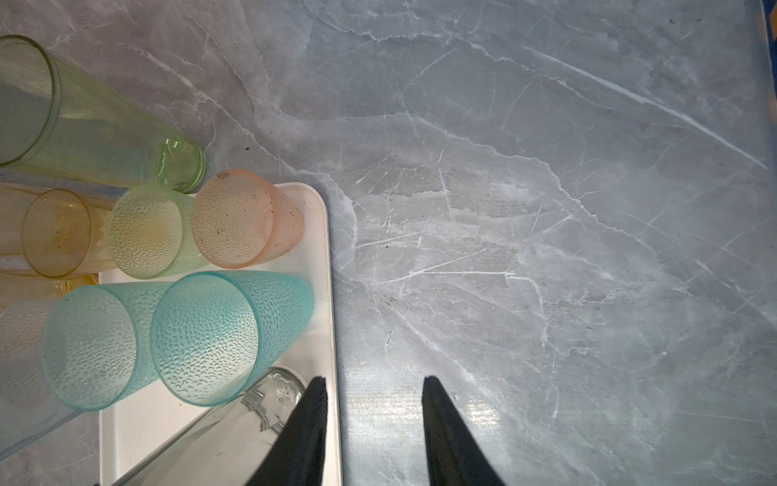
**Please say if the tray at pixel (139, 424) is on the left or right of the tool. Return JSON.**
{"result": "left"}

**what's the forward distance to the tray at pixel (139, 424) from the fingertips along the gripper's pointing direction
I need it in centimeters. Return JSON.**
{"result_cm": 12.3}

